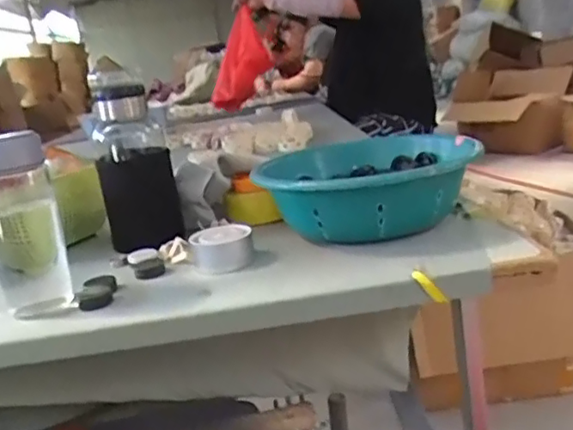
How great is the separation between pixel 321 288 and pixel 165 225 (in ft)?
0.996

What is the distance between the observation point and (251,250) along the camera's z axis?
64.5cm

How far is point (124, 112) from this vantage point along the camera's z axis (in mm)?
733

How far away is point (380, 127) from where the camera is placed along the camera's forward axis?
202.8cm

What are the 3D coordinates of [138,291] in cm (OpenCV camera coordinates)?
(-15.2, 7.8, 60.6)

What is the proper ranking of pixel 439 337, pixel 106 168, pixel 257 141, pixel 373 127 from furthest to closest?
pixel 373 127 → pixel 257 141 → pixel 439 337 → pixel 106 168

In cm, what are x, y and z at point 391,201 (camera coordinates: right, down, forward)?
(10.5, -1.3, 59.3)

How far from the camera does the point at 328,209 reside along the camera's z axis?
24.31 inches

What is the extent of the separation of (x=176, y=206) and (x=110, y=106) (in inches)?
6.02

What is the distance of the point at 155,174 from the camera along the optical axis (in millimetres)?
753

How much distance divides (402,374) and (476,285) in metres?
0.219

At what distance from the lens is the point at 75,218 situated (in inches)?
32.66

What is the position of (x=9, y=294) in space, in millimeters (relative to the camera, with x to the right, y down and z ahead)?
(-274, 79, 585)

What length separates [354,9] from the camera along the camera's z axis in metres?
2.120

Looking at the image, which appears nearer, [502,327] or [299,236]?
[299,236]

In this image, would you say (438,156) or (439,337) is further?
(439,337)

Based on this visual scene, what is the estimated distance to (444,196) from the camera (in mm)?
621

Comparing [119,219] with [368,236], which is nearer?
[368,236]

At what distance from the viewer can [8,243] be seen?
0.562m

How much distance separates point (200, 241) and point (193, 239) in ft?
0.046

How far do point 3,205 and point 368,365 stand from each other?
0.433 meters

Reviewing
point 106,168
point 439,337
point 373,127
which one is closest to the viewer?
point 106,168

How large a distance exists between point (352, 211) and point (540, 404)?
1.082 m
